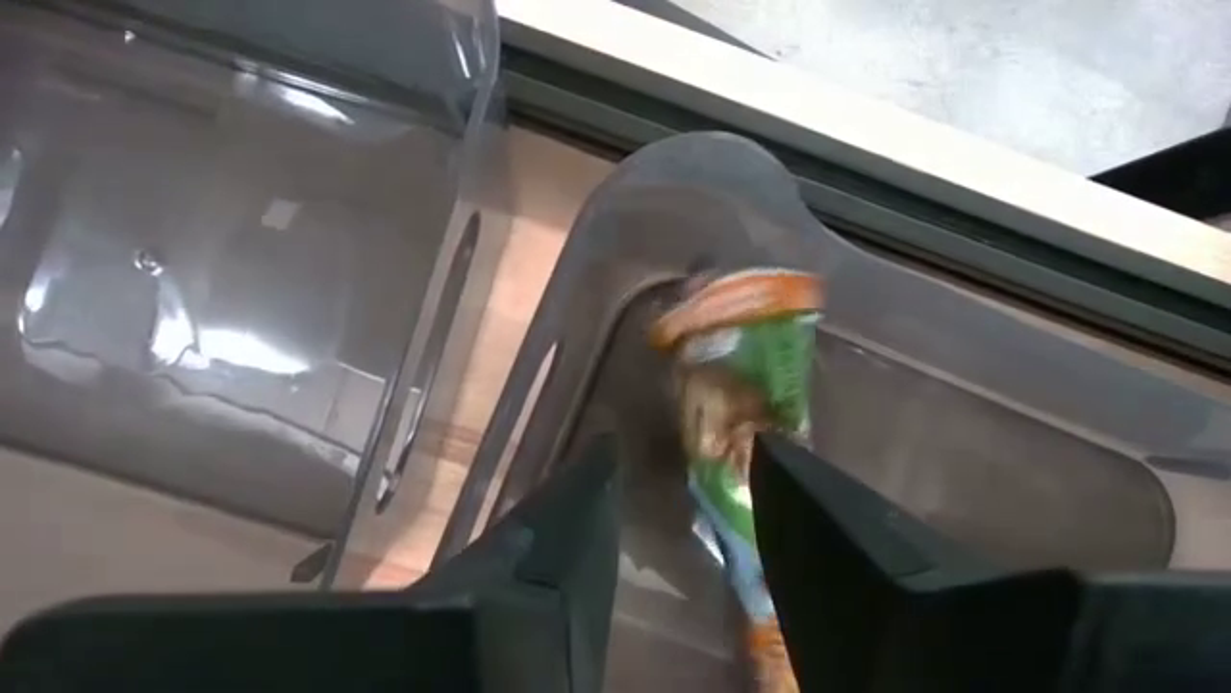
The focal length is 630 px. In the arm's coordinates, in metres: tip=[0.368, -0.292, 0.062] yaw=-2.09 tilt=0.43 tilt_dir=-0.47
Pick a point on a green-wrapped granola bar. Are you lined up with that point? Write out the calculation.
Green-wrapped granola bar: at (741, 416)
Going straight down, the gripper lands at: (666, 431)
Error right in the picture ≈ 0.015 m
Error up in the picture ≈ 0.006 m
Picture right, in the arm's axes = (cos(yaw), sin(yaw)) = (cos(-2.09), sin(-2.09)) = (-0.496, -0.868)
Picture up, in the arm's axes = (-sin(yaw), cos(yaw)) = (0.868, -0.496)
Move = error right × picture right + error up × picture up = 0.015 × (-0.496, -0.868) + 0.006 × (0.868, -0.496) = (-0.002, -0.016) m
Target = tip + move = (0.368, -0.292) + (-0.002, -0.016) = (0.366, -0.308) m
Distance to move = √((-0.002)² + (-0.016)²) = 0.016 m
Lined up (within 0.02 m)? 0.016 < 0.02, so yes
